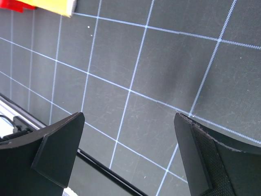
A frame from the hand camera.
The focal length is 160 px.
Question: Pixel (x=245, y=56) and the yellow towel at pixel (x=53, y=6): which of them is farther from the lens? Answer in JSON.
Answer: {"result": "yellow towel at pixel (x=53, y=6)"}

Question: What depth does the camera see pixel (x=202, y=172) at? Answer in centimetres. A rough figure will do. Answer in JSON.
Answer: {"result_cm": 9}

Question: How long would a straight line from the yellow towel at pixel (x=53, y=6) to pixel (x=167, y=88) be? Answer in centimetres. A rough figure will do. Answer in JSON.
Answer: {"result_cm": 28}

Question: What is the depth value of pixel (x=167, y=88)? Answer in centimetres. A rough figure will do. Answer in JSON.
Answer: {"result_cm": 25}

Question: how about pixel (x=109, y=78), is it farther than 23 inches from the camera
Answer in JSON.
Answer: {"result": false}

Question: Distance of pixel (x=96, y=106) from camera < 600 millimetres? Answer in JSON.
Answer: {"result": true}

